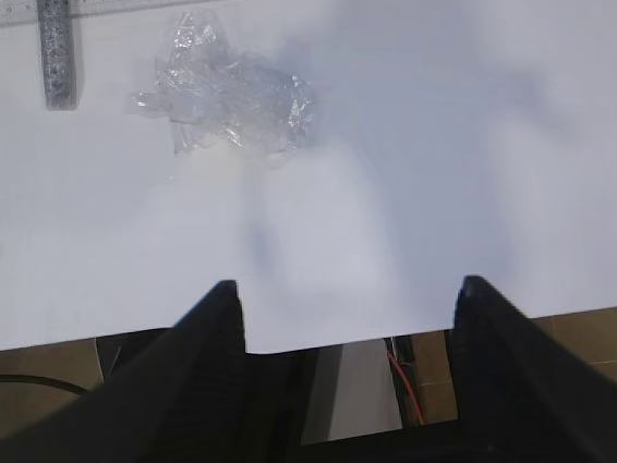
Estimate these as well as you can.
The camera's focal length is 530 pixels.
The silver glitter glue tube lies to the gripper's left.
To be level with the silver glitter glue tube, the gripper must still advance 8.1in.
